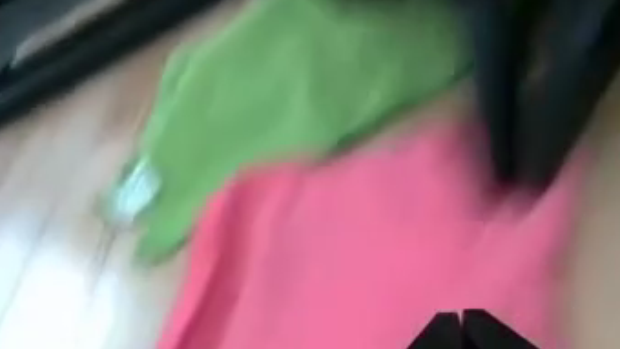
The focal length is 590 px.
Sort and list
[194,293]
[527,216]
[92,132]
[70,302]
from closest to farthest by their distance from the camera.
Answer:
[527,216] → [194,293] → [70,302] → [92,132]

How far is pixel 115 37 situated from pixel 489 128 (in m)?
0.382

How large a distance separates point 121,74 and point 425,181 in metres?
0.330

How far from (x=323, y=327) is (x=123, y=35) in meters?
0.359

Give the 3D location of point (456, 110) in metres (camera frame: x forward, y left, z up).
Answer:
(0.218, -0.055, 0.024)

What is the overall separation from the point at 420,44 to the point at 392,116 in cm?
3.3

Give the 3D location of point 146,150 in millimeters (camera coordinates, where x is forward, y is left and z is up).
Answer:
(318, 81, 11)

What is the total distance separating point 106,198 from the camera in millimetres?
346

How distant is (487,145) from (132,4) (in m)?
0.408

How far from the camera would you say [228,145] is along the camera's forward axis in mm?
289

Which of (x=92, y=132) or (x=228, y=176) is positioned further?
(x=92, y=132)

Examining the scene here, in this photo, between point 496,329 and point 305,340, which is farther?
point 305,340

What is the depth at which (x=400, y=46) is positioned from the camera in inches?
9.96

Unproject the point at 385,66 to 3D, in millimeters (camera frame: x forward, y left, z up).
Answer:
(253, -33, 45)

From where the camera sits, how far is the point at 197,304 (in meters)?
0.225

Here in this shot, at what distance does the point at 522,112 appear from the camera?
164mm

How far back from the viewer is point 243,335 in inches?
8.17

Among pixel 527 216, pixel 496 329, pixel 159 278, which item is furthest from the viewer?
pixel 159 278

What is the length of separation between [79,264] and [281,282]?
14.3 cm

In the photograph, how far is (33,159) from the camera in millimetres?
456

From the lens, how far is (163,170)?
304 mm

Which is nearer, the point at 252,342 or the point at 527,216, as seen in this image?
the point at 527,216

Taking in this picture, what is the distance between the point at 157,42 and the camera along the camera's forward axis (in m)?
0.469
